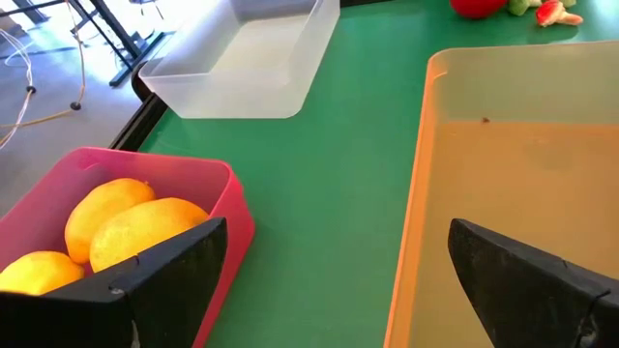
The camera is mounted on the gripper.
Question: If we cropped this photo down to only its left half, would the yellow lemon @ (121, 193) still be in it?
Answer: yes

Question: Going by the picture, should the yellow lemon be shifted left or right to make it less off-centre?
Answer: right

